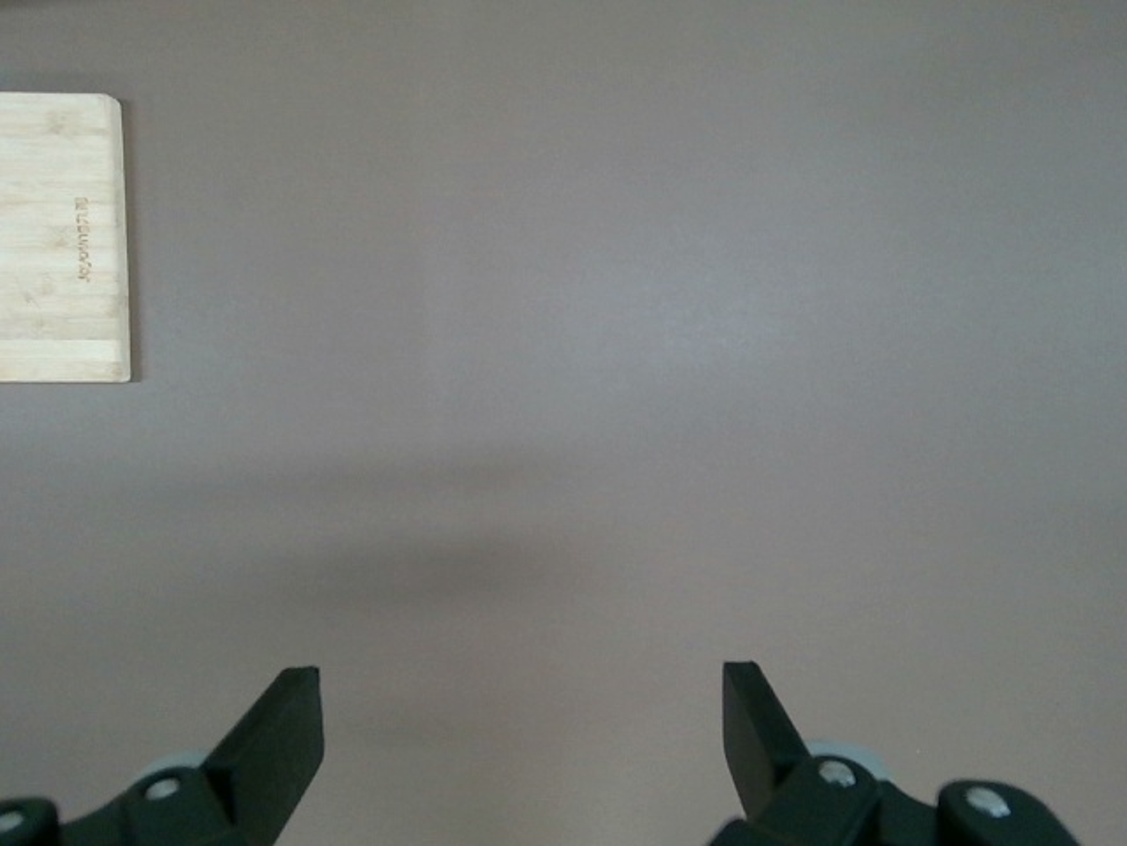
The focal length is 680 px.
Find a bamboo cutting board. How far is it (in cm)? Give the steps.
Location: (64, 274)
Opposite edges: (65, 94), (65, 381)
Apparent size = 381 - 94 = 287 px
Actual size ~ 24.0 cm
Distance from the camera = focal length * actual size / apparent size = 680 * 24.0 / 287 = 56.9 cm
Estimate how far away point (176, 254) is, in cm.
58.9
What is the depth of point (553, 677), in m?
0.615
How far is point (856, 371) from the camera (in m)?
0.595
